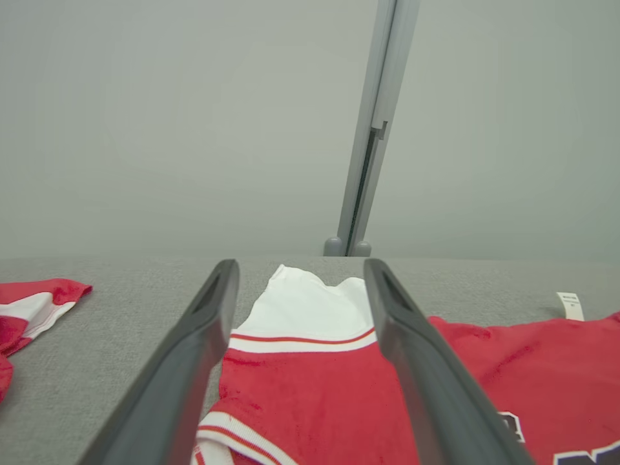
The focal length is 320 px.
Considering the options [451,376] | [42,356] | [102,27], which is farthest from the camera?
[102,27]

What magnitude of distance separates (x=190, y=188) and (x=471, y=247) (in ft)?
2.216

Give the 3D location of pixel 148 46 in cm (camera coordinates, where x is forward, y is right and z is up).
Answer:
(53.0, -27.0, 31.2)

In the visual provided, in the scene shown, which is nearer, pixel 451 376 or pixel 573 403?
pixel 451 376

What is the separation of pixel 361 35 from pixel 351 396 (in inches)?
22.93

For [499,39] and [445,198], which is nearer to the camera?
[499,39]

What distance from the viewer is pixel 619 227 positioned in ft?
2.670

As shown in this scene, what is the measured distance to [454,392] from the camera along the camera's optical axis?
0.199 feet

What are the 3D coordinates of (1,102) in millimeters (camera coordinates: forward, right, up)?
(530, -537, 228)

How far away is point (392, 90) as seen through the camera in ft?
1.991

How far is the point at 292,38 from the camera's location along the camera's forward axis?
21.82 inches

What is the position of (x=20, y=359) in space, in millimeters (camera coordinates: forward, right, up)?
(220, -215, -94)

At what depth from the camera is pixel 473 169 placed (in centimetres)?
69.5

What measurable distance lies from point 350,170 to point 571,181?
20.86 inches

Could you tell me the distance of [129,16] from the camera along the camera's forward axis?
1.665ft

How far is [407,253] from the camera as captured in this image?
2.559 ft

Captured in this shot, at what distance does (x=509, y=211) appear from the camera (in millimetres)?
754

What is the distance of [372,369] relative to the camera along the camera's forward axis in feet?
0.783

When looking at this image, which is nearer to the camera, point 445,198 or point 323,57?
point 323,57

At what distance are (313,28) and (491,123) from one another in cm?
40.0

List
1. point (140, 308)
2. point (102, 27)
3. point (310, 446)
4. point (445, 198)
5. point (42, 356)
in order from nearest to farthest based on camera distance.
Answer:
point (310, 446)
point (42, 356)
point (140, 308)
point (102, 27)
point (445, 198)

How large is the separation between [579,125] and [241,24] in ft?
2.350

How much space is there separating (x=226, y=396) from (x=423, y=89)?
0.616 m
